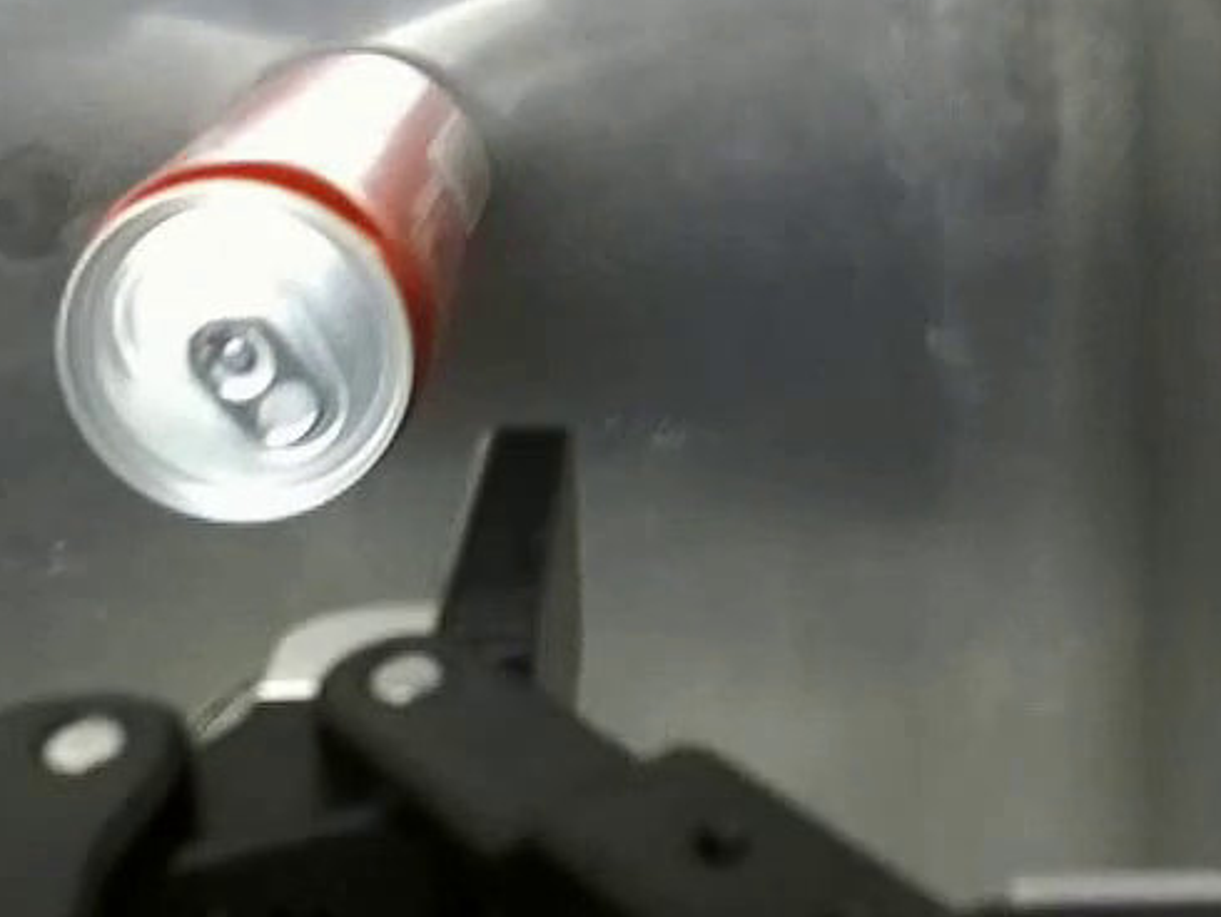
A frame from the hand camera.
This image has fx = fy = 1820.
object width the can seen at (267, 270) = 0.051 metres
the can seen at (267, 270) camera distance = 0.272 metres
